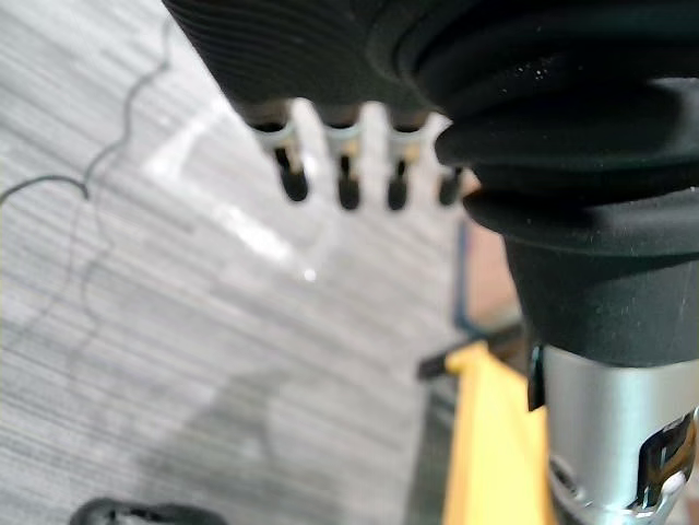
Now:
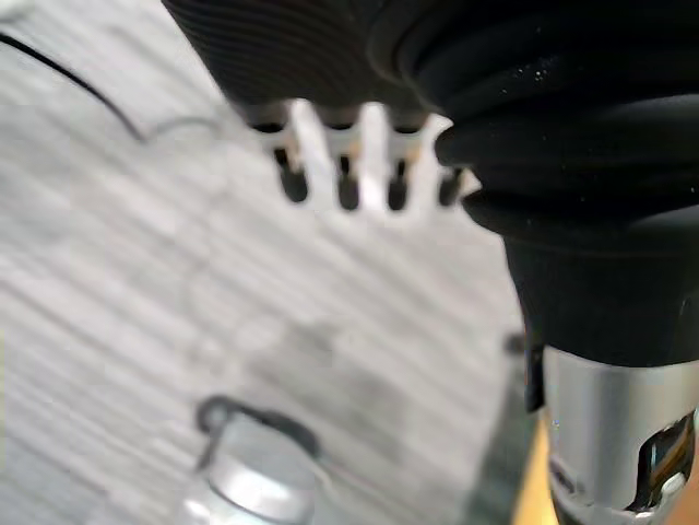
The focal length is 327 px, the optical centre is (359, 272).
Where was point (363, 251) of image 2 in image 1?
[265, 302]
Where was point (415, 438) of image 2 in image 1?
[338, 493]
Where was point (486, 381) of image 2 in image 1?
[403, 414]
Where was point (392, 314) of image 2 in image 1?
[302, 364]
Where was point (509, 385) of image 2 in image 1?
[427, 411]
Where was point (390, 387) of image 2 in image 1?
[307, 444]
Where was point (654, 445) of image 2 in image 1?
on the gripper
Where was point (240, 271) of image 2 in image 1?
[118, 345]
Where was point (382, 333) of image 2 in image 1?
[294, 386]
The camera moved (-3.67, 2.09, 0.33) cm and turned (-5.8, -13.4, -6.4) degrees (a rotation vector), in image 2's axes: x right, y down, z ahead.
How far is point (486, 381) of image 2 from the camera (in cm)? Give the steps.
Same point in image 1: (403, 414)
Lens distortion: small
With the camera's turn undone = (403, 414) rotated by (5.8, 13.4, 6.4) degrees = (466, 391)
Parallax in x = 466 - 486 = -20 px
Pixels from centre = 466 - 359 = 107 px
Depth = (focal length * move right - pixels from centre * move ahead) / parallax = (327 * (-3.67) - 107 * 0.33) / (-20) = (-1200.09 - 35.31) / (-20) = -1235.4 / (-20) = 61.8 cm
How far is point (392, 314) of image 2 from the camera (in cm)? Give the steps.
Same point in image 1: (302, 364)
Lens distortion: small
With the camera's turn undone = (302, 364) rotated by (5.8, 13.4, 6.4) degrees = (372, 325)
Parallax in x = 372 - 392 = -20 px
Pixels from centre = 372 - 359 = 13 px
Depth = (focal length * move right - pixels from centre * move ahead) / parallax = (327 * (-3.67) - 13 * 0.33) / (-20) = (-1200.09 - 4.29) / (-20) = -1204.38 / (-20) = 60.2 cm
